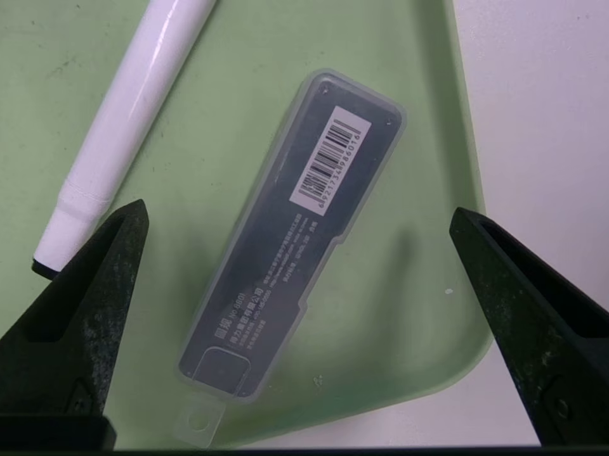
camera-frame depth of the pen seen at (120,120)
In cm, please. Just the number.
12.5

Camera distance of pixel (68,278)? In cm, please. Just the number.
8.4

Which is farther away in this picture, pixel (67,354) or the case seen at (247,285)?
case seen at (247,285)

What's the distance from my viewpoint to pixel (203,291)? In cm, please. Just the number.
16.0

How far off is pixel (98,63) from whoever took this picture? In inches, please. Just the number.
5.3

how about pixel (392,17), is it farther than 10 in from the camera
Nope.

